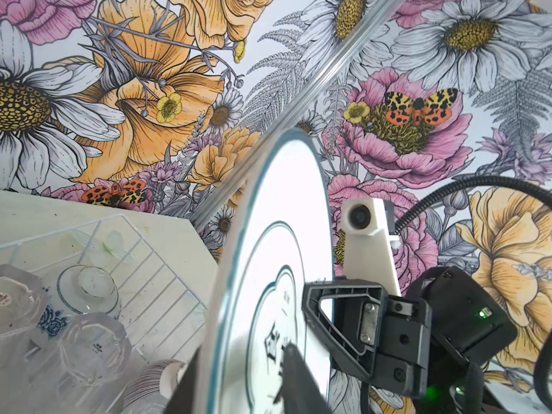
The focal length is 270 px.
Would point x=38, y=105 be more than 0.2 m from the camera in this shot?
Yes
